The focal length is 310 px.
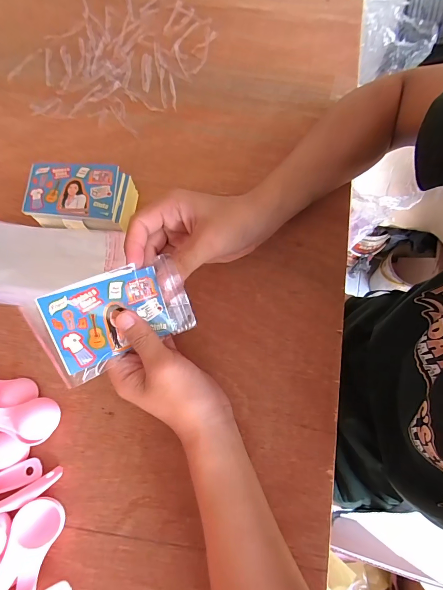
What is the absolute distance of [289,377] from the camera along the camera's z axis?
30.3 centimetres

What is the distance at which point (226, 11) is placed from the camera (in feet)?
1.760

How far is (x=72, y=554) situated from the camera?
248mm

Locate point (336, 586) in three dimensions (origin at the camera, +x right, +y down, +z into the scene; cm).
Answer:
(25.2, 64.3, 60.4)

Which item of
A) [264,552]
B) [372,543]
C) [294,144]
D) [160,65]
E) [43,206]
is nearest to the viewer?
[264,552]

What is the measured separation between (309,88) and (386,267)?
955 mm

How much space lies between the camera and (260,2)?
1.789 ft

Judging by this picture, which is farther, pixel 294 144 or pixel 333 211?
pixel 294 144

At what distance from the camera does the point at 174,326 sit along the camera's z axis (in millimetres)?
282

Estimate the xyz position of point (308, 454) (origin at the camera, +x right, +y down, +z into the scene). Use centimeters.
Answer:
(8.2, 15.1, 27.4)

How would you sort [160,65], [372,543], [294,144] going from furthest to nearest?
[372,543] → [160,65] → [294,144]

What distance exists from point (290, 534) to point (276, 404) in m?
0.111

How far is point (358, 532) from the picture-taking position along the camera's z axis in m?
0.751

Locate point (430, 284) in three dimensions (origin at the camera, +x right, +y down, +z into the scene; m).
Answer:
(0.210, -0.007, 0.308)

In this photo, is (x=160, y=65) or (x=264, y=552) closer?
(x=264, y=552)

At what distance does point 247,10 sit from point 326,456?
2.110 feet

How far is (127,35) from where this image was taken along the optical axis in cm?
51.0

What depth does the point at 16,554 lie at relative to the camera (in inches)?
9.24

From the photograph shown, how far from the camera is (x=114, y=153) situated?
16.76 inches

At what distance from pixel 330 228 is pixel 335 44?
326 millimetres

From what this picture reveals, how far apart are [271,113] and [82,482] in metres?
0.486

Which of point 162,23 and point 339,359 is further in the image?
point 162,23

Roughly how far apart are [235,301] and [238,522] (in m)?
0.203
